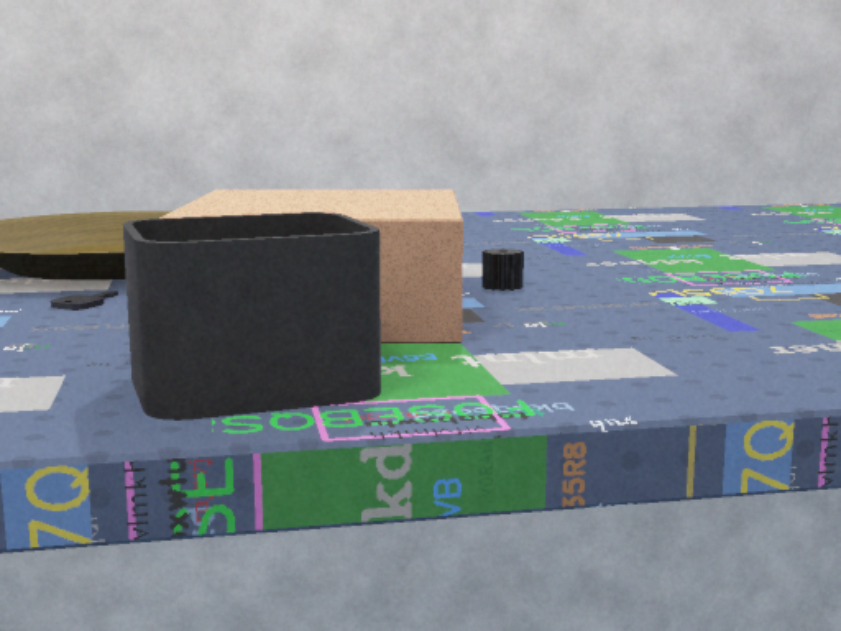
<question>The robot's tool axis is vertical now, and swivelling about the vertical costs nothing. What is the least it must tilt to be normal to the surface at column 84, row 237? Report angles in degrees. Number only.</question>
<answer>20</answer>
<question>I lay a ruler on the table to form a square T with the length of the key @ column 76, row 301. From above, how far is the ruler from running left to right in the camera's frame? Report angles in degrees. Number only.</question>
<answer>27</answer>
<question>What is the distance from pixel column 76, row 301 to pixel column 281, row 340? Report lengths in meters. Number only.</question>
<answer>0.227</answer>
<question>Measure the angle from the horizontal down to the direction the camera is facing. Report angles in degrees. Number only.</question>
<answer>12</answer>
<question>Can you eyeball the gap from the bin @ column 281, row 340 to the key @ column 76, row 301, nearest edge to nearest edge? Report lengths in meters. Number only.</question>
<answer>0.139</answer>
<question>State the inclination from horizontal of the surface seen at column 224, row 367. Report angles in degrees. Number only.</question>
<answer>90</answer>
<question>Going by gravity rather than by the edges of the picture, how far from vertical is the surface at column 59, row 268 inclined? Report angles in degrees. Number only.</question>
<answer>62</answer>
